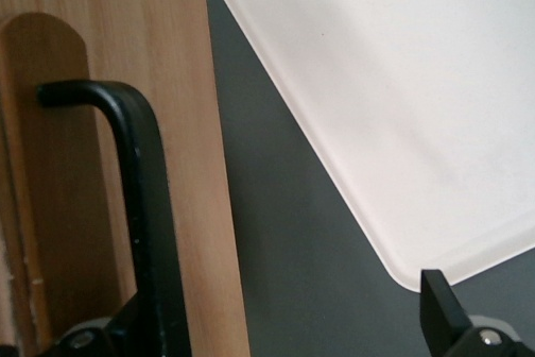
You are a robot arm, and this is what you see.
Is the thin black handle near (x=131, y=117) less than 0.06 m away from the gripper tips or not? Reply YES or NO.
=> NO
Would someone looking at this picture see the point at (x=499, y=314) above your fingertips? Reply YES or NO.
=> NO
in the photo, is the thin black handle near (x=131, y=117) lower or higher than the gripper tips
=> higher
